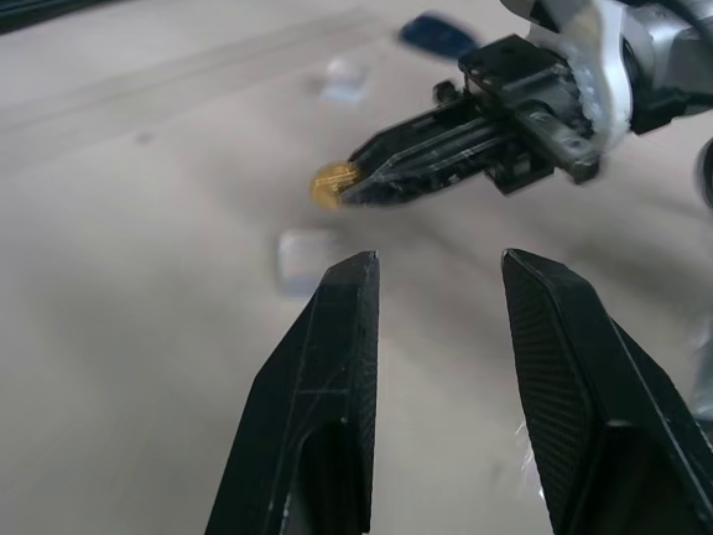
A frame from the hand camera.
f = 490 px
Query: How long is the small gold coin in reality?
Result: End to end, the small gold coin spans about 0.022 m.
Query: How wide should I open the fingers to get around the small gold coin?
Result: Edge to edge, the small gold coin spans 0.013 m.
